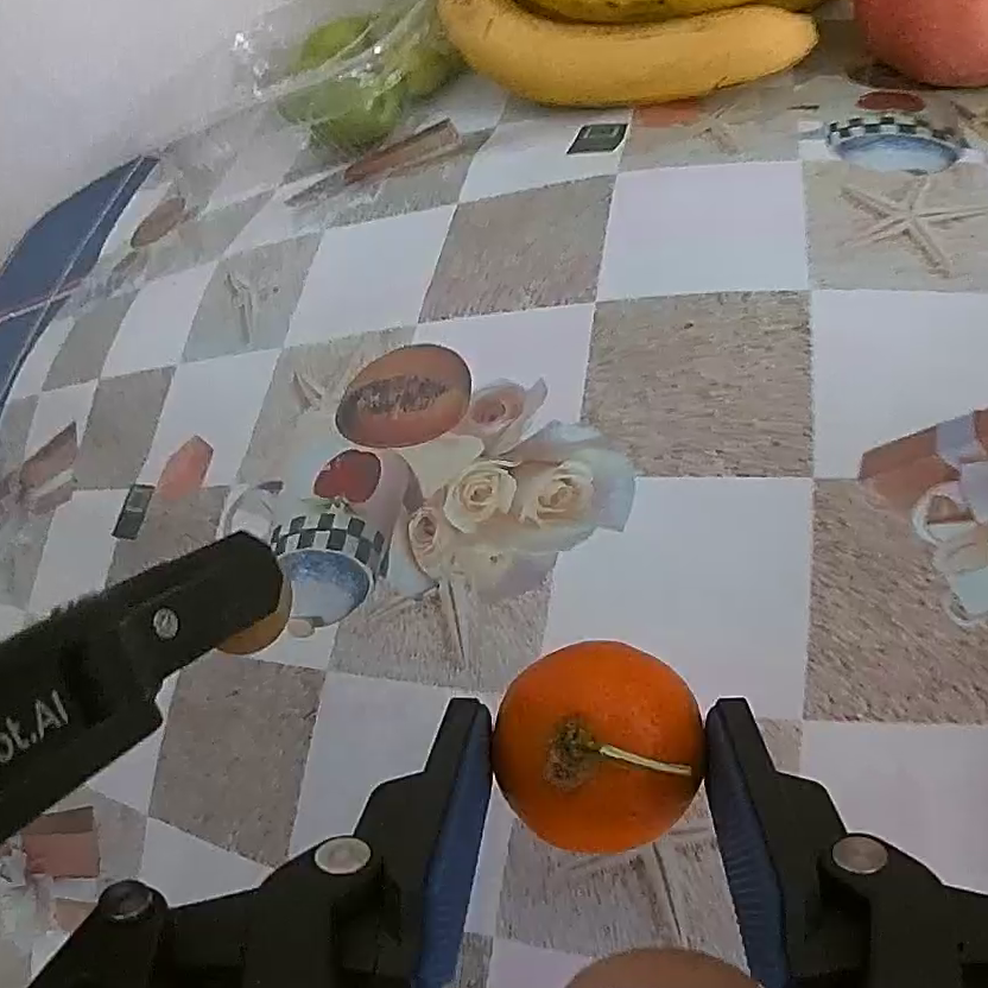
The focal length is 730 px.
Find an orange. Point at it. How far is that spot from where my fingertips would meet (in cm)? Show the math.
Where the fingertips would meet: pixel (596, 734), depth ≈ 12.9 cm
Orange: pixel (596, 704), depth ≈ 11.0 cm
Ahead = object depth − fingertip depth = 11.0 − 12.9 = -1.9 cm
Right of the fingertips ≈ 0.0 cm
Down from the fingertips ≈ -1.0 cm
Straight-line distance = √(ahead² + right² + down²) = √((-1.9)² + 0.0² + (-1.0)²) = 2.1 cm
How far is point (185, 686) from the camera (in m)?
0.214
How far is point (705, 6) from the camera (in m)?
0.225
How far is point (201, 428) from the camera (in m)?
0.264
